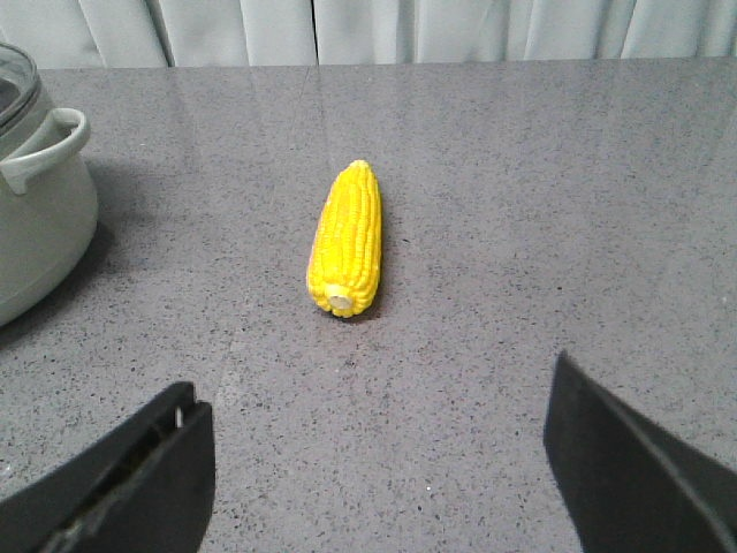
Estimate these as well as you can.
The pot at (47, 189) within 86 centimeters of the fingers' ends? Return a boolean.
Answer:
True
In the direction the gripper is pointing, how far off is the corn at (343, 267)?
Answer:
~265 millimeters
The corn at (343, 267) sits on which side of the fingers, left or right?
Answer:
Left
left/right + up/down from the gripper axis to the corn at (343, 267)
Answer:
Left by 19 millimeters, down by 68 millimeters
